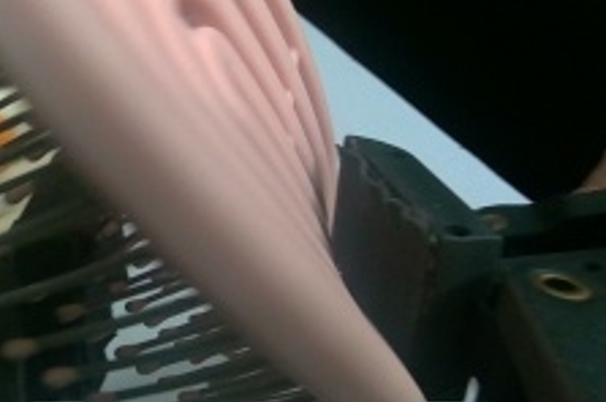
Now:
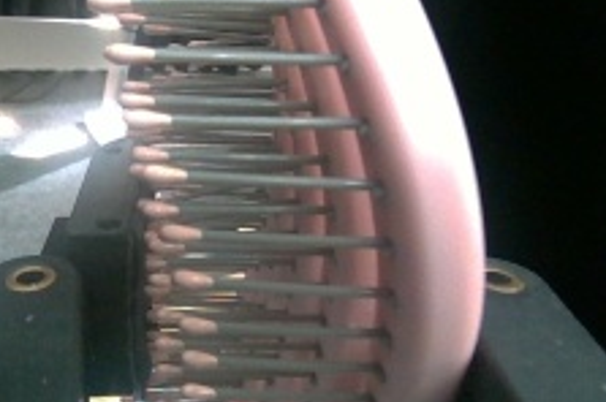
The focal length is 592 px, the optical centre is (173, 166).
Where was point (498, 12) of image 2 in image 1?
out of view
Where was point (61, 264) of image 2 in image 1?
on the gripper
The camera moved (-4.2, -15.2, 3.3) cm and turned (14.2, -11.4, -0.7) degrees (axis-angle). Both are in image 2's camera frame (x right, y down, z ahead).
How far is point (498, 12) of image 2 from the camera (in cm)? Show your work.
Same point in image 1: out of view, so can't triangulate
Depth by eye ~ 118.3 cm
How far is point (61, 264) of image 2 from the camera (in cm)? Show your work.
Same point in image 1: it moves with the camera, so can't triangulate
Depth by eye ~ 7.8 cm
